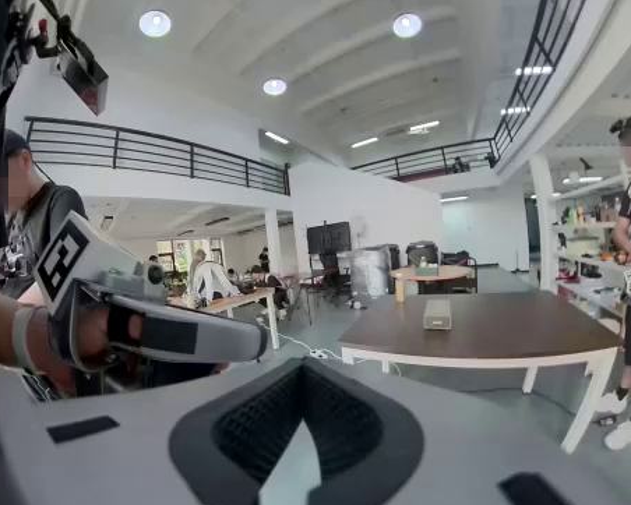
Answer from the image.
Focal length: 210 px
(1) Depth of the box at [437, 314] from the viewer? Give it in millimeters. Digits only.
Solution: 867
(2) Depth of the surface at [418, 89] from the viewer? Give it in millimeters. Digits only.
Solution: 5406
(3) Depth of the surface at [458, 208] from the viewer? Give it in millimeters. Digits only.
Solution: 5940
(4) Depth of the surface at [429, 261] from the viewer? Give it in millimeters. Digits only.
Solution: 3643
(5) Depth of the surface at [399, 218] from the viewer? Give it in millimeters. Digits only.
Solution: 4560
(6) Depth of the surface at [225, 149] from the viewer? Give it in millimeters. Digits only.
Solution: 4408
